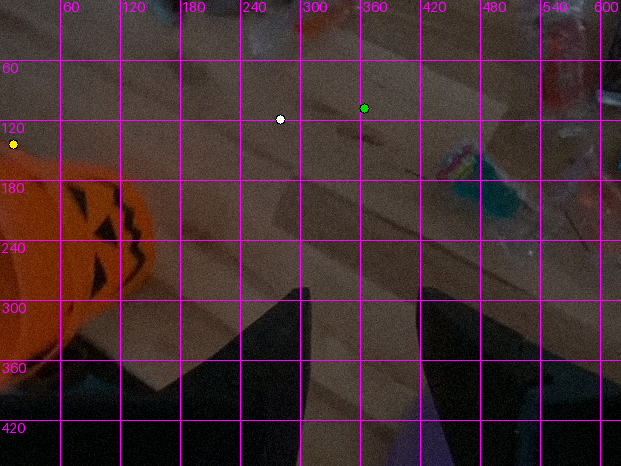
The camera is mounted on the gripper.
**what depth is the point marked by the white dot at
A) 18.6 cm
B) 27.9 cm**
B) 27.9 cm

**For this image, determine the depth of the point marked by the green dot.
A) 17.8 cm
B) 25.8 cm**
B) 25.8 cm

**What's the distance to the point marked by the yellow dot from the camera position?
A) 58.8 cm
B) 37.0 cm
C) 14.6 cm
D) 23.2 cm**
B) 37.0 cm

